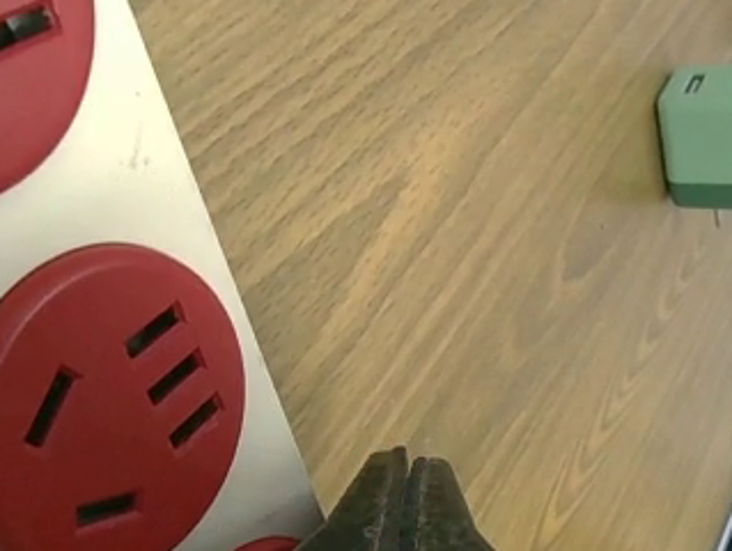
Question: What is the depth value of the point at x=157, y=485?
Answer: Roughly 9.7 cm

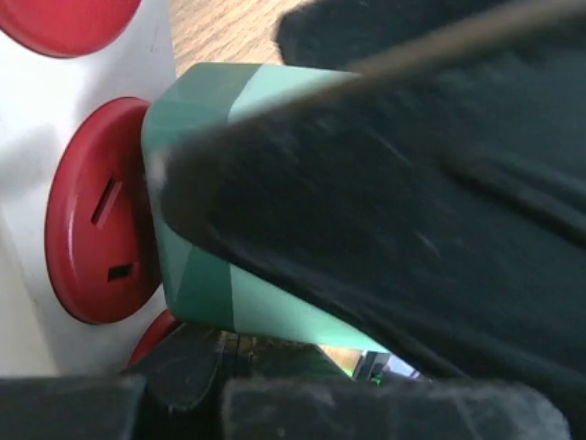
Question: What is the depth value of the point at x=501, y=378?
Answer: Roughly 6.3 cm

